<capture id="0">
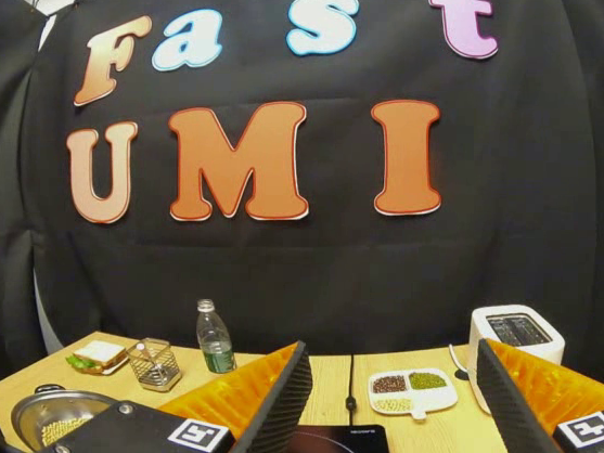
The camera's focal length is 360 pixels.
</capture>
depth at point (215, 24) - 837 millimetres
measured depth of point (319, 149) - 840 millimetres
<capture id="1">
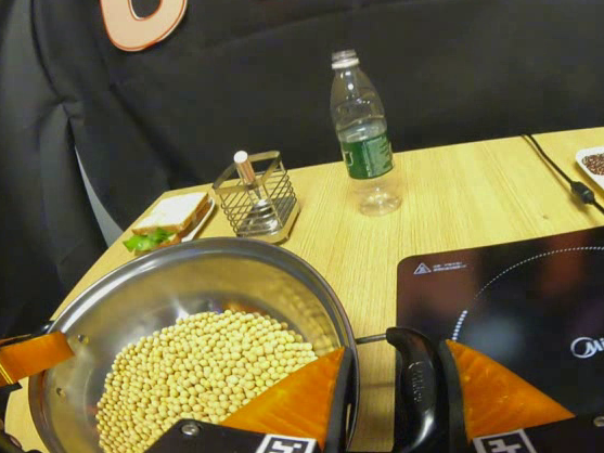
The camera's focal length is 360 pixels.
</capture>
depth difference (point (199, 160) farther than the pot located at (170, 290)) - 476 millimetres
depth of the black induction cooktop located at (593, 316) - 160 millimetres
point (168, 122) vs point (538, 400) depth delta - 657 millimetres
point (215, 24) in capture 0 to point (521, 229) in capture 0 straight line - 1090 millimetres
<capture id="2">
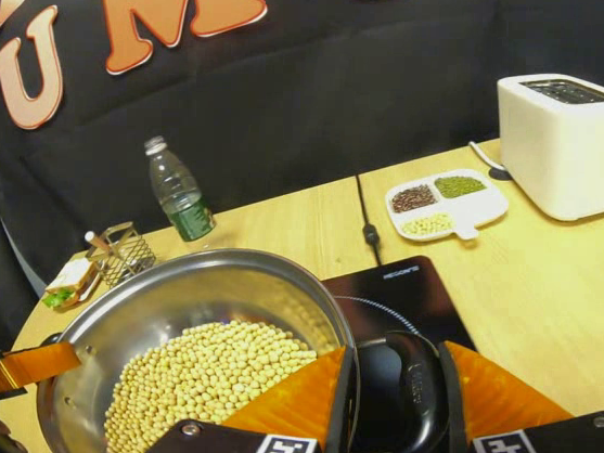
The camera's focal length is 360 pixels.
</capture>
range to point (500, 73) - 598 millimetres
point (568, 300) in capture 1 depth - 181 millimetres
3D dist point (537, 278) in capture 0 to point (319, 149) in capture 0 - 705 millimetres
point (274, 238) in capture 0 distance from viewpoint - 876 millimetres
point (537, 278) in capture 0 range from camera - 769 millimetres
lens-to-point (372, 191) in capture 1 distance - 442 millimetres
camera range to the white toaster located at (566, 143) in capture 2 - 267 millimetres
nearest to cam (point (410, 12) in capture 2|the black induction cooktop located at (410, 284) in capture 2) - the black induction cooktop located at (410, 284) in capture 2
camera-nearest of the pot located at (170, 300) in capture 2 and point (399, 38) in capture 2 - the pot located at (170, 300) in capture 2
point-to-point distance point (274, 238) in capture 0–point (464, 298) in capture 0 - 524 millimetres
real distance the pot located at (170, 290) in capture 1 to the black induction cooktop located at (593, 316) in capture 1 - 347 millimetres
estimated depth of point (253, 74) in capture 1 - 640 millimetres
